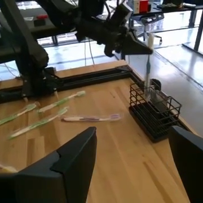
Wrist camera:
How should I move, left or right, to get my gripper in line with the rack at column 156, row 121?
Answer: Easy: right.
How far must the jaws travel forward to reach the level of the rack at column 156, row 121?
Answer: 0.377 m.
